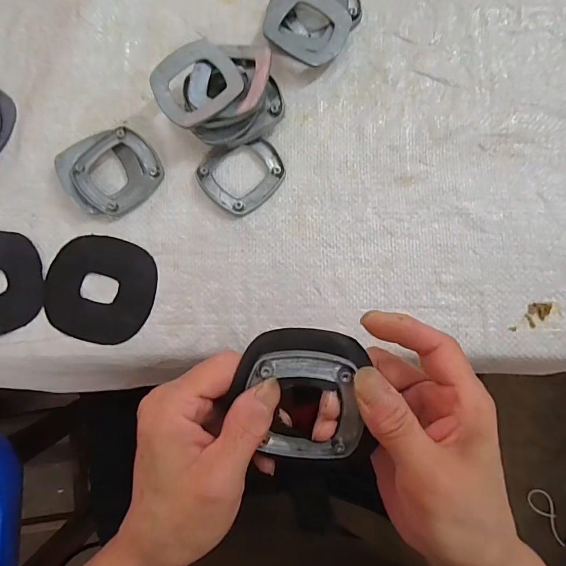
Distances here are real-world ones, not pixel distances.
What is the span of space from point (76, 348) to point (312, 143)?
9.26 inches

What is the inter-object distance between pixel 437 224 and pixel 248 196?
0.473 feet

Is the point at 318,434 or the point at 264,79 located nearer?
the point at 318,434

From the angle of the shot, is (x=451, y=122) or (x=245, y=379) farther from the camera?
(x=451, y=122)

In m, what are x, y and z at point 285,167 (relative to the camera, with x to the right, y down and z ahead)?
(0.002, -0.089, 0.302)

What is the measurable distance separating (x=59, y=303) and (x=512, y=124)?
0.37 m

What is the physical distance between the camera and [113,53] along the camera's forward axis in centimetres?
31.2

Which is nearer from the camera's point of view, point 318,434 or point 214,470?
point 214,470

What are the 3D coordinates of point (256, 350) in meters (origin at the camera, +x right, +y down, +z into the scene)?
(-0.014, 0.035, 0.203)

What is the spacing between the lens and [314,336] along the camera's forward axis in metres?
0.21

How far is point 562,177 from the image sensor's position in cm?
29.9

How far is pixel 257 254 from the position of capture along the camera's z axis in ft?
0.97

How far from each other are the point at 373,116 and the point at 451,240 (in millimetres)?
113

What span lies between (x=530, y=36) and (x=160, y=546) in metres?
0.42

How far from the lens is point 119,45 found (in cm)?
31.3

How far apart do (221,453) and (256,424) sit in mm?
20

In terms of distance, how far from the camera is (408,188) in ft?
0.99

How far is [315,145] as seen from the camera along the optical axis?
303mm

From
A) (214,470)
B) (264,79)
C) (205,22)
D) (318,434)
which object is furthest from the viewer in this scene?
(205,22)

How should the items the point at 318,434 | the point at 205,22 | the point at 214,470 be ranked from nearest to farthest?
the point at 214,470 → the point at 318,434 → the point at 205,22

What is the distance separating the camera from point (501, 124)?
30.1 cm

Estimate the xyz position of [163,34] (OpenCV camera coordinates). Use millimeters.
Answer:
(-100, -206, 318)

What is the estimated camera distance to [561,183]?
299 mm
